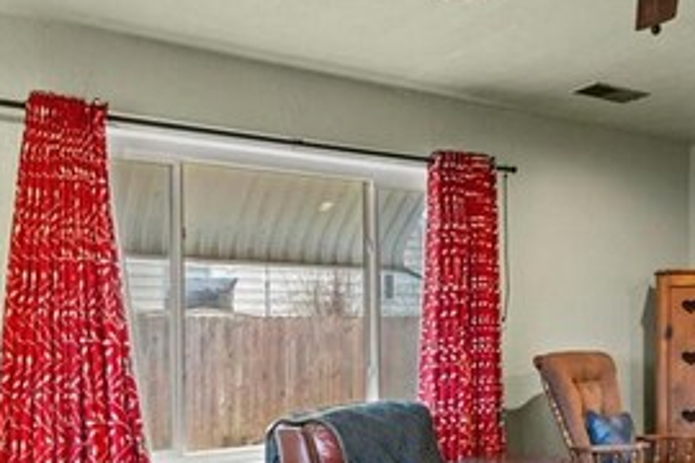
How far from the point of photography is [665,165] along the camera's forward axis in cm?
535

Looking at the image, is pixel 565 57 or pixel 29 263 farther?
pixel 565 57

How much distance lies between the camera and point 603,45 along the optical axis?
3.55 metres

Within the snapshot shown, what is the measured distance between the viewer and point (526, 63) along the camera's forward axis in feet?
12.5

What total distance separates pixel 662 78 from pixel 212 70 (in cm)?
233

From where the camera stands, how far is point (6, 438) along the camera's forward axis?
2.94m

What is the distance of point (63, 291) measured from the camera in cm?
309

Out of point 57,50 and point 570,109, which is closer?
point 57,50

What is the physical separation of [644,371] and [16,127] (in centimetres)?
414

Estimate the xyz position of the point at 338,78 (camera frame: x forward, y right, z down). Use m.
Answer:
(4.02, -0.04, -0.77)

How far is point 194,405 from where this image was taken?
141 inches

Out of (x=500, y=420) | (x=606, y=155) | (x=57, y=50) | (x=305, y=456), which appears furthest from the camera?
(x=606, y=155)

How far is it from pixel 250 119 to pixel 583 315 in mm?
2500

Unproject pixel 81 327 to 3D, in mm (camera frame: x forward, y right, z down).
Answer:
(3092, -1085, 408)

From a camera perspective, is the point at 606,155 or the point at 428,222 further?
the point at 606,155

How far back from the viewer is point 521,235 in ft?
15.0

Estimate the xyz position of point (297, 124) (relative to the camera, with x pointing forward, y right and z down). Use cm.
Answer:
(387, -24, -52)

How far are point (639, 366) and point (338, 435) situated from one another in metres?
3.04

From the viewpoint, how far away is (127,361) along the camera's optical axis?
3.20 metres

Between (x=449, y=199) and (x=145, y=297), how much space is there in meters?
1.70

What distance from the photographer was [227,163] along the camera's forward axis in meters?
3.77

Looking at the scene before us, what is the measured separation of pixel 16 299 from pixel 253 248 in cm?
118

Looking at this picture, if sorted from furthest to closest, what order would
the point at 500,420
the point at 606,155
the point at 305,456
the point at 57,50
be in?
the point at 606,155
the point at 500,420
the point at 57,50
the point at 305,456
